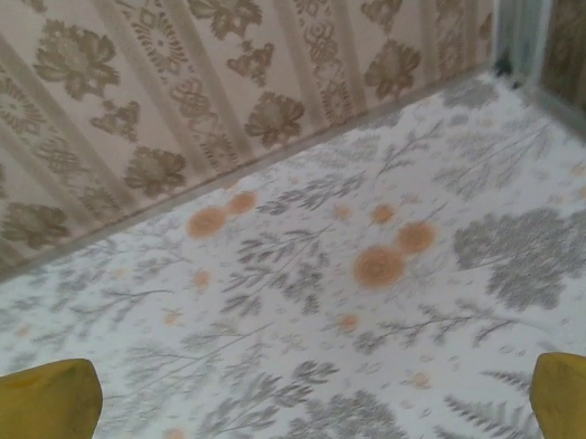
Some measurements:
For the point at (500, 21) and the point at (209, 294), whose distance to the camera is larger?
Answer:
The point at (500, 21).
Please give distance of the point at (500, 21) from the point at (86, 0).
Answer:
411 millimeters.
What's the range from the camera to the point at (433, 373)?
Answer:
287 millimeters.
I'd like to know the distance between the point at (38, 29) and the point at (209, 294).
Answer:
256 millimeters.
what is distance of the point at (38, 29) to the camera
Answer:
352 millimeters.
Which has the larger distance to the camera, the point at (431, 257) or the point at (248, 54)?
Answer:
The point at (248, 54).
